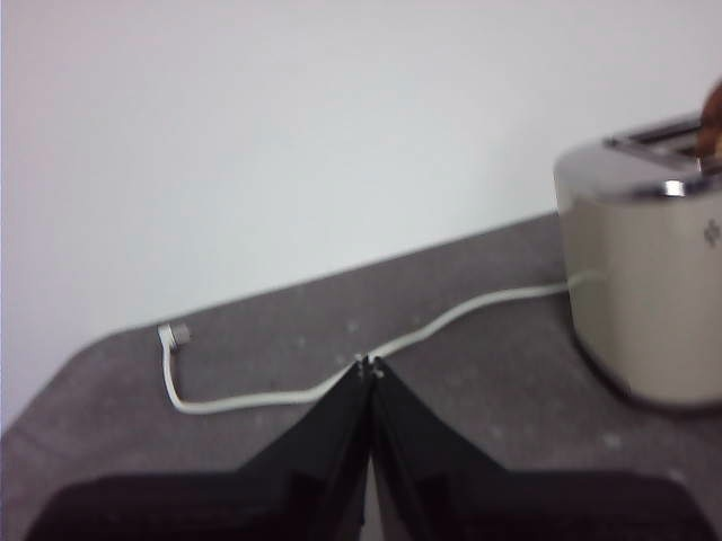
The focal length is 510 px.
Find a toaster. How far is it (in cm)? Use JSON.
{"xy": [640, 203], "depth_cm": 30.2}
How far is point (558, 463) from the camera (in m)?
0.36
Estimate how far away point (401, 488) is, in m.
0.09
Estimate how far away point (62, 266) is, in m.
0.77
